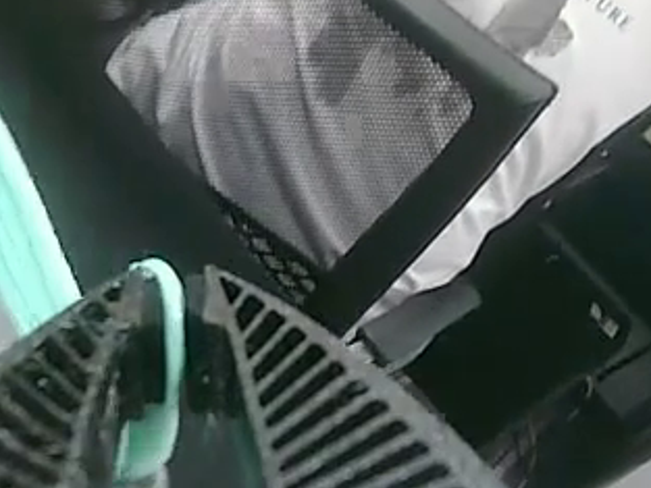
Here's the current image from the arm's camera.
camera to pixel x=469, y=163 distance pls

Roughly 56.2 centimetres

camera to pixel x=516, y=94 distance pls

Roughly 52.1 centimetres

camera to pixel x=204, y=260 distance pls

Roughly 52.9 centimetres

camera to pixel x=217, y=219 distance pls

Roughly 56.2 centimetres

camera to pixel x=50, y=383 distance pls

Roughly 10.8 centimetres

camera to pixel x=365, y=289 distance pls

Roughly 65.4 centimetres

